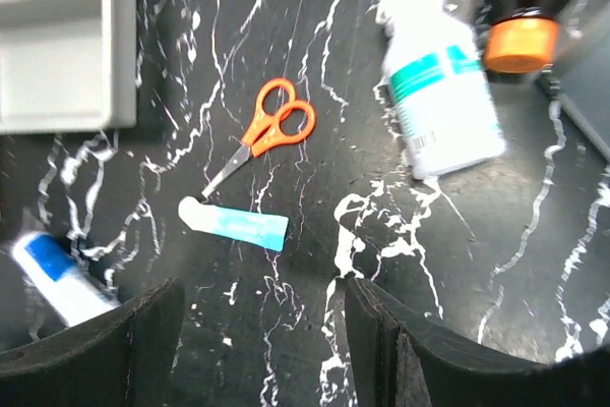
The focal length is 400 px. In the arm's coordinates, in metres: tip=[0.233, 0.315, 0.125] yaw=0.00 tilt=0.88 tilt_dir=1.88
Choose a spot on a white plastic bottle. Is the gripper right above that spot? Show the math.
White plastic bottle: pixel (432, 68)
Spot straight below the gripper: (327, 257)
Gap right in the picture ≈ 0.059 m
Gap up in the picture ≈ 0.094 m
Picture right, in the arm's axes = (cos(yaw), sin(yaw)) = (cos(0.00), sin(0.00)) = (1.000, 0.000)
Picture up, in the arm's axes = (-sin(yaw), cos(yaw)) = (0.000, 1.000)
Move = gap right * picture right + gap up * picture up = 0.059 * (1.000, 0.000) + 0.094 * (0.000, 1.000) = (0.059, 0.094) m
Target = tip + move = (0.233, 0.315) + (0.059, 0.094) = (0.292, 0.409) m
Distance to move = sqrt(0.059^2 + 0.094^2) = 0.111 m
Lined up (within 0.02 m)? 0.111 >= 0.02, so no
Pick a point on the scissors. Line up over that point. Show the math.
Scissors: pixel (265, 134)
Spot straight below the gripper: (327, 257)
Gap right in the picture ≈ -0.039 m
Gap up in the picture ≈ 0.077 m
Picture right, in the arm's axes = (cos(yaw), sin(yaw)) = (cos(0.00), sin(0.00)) = (1.000, 0.000)
Picture up, in the arm's axes = (-sin(yaw), cos(yaw)) = (0.000, 1.000)
Move = gap right * picture right + gap up * picture up = -0.039 * (1.000, 0.000) + 0.077 * (0.000, 1.000) = (-0.039, 0.077) m
Target = tip + move = (0.233, 0.315) + (-0.039, 0.077) = (0.194, 0.392) m
Distance to move = sqrt((-0.039)^2 + 0.077^2) = 0.086 m
Lined up before the move (within 0.02 m)? 0.086 >= 0.02, so no
